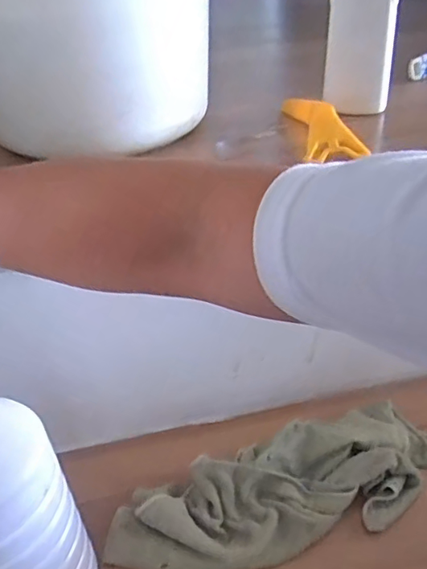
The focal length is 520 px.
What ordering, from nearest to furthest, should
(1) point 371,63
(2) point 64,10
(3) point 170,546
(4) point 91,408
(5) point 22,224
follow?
(5) point 22,224
(3) point 170,546
(2) point 64,10
(4) point 91,408
(1) point 371,63

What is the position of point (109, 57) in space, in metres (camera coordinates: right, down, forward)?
(-0.086, -0.186, 0.466)

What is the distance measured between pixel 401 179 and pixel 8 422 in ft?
0.803

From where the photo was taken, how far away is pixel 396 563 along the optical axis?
371mm

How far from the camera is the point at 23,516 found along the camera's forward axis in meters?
0.284

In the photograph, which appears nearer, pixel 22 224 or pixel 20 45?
pixel 22 224

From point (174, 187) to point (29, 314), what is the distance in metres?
0.211

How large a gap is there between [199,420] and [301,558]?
0.561ft

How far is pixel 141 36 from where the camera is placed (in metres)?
0.466

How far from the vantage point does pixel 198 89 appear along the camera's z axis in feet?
1.805

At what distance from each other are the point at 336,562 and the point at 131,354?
0.241 m

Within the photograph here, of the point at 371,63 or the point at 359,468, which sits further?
the point at 371,63

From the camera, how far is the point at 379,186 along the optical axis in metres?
0.222

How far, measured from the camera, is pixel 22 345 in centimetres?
43.4

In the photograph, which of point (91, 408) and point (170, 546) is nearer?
point (170, 546)

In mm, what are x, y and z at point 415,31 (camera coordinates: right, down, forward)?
(362, -445, 982)

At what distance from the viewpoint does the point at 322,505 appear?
40.1 cm

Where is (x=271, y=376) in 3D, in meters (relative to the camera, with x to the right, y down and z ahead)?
(0.055, 0.088, 0.483)

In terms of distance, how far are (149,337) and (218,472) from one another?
0.422 feet

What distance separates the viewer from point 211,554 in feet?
1.211

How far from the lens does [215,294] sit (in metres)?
0.281

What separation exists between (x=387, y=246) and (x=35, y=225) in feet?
0.619

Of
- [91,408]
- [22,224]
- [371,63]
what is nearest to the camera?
[22,224]
